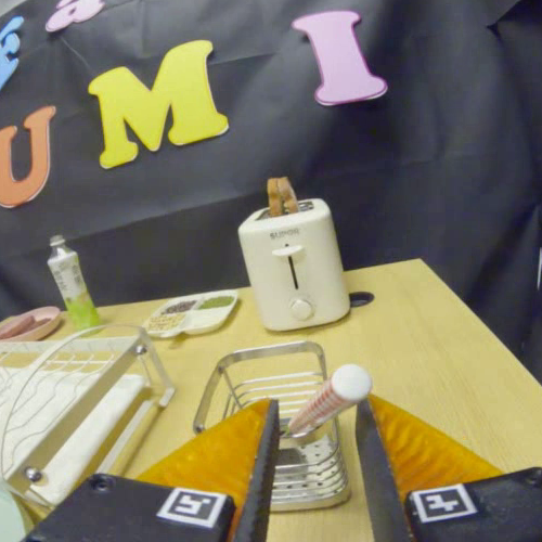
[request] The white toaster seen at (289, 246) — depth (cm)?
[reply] 41.9 centimetres
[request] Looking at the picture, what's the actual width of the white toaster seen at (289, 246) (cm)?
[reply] 11.7 centimetres
